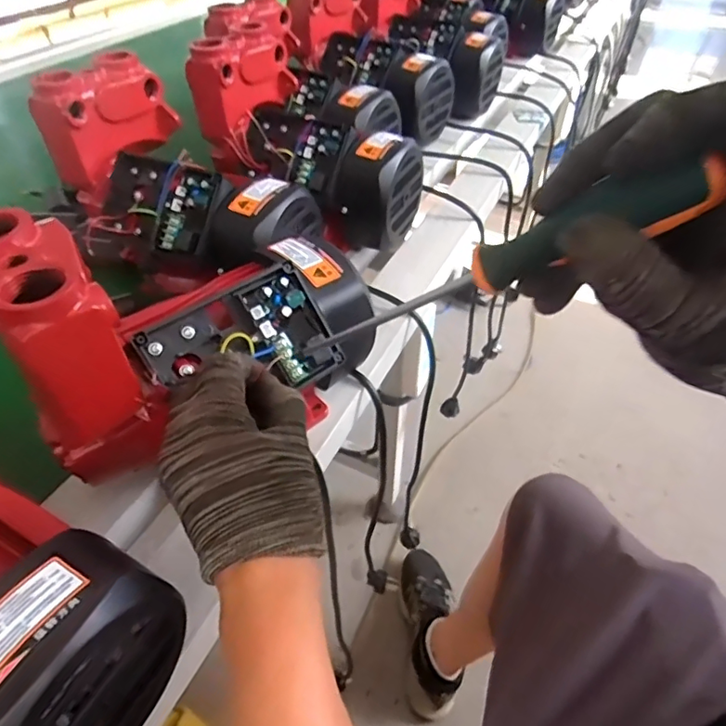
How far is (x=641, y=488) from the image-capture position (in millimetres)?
1240

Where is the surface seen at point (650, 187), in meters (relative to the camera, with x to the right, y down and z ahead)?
(0.104, -0.063, 0.189)

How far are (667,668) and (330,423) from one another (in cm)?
35.2

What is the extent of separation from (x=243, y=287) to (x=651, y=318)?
0.859 ft

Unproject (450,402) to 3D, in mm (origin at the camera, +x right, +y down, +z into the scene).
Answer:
(163, 73, 970)

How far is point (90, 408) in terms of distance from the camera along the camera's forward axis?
299mm

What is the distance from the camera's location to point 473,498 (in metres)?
1.253

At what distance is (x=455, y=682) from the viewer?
88.1cm

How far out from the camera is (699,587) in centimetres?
48.9

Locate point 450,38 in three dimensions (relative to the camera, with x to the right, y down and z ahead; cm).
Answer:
(14.1, -52.3, 84.4)

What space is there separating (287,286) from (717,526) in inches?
48.71

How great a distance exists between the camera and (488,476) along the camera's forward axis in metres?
1.279

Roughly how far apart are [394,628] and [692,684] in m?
0.696

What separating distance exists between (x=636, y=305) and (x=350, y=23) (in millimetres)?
832

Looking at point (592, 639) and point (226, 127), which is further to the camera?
point (226, 127)

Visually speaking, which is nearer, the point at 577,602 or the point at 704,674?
the point at 704,674

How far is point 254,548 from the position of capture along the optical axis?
0.260 metres

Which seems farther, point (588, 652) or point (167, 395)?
point (588, 652)

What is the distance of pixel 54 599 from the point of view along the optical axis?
23.4 cm

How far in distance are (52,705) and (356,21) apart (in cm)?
93.2

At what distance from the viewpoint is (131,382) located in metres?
0.298

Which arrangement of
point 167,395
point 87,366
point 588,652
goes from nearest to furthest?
point 87,366 → point 167,395 → point 588,652

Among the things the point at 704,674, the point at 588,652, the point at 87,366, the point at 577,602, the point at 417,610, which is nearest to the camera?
the point at 87,366
